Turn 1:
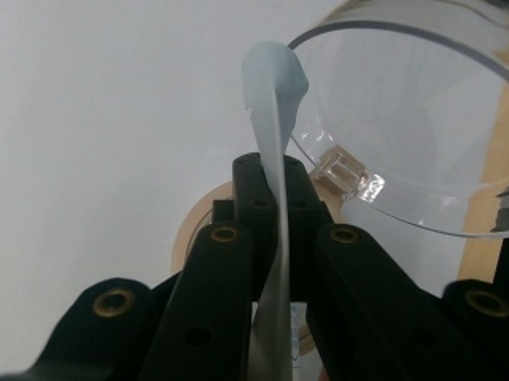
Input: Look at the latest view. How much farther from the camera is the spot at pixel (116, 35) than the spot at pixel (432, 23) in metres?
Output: Close to 0.183 meters.
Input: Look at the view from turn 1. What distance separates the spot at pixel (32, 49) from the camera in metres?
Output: About 0.252 meters.
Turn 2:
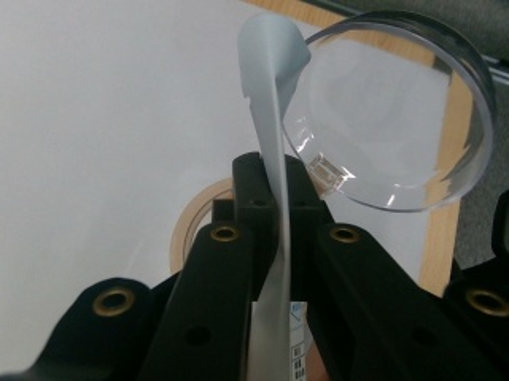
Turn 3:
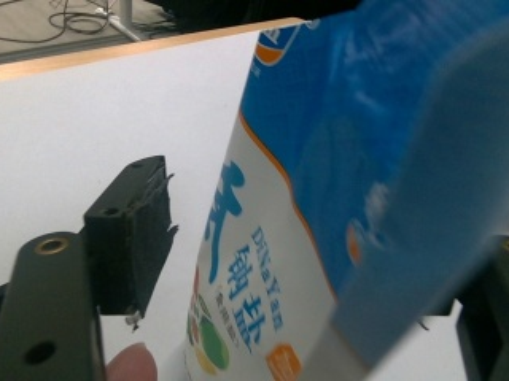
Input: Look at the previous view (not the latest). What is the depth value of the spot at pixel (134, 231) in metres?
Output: About 0.250 meters from the camera.
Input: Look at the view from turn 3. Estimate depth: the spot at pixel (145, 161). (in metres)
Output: Somewhere near 0.101 meters.
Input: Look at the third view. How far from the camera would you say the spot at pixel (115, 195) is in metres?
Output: Maybe 0.082 meters.
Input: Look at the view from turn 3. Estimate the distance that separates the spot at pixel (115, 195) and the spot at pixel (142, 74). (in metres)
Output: ~0.327 meters
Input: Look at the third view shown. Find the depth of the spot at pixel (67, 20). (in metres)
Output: The spot at pixel (67, 20) sits about 1.804 meters away.
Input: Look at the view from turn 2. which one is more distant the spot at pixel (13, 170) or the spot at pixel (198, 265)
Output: The spot at pixel (13, 170) is the more distant one.
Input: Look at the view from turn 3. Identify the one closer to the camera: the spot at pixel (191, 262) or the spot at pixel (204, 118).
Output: That would be the spot at pixel (191, 262).
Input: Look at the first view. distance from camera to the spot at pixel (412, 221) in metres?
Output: That's 0.122 meters.
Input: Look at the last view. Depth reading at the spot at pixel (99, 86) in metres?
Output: 0.333 meters.
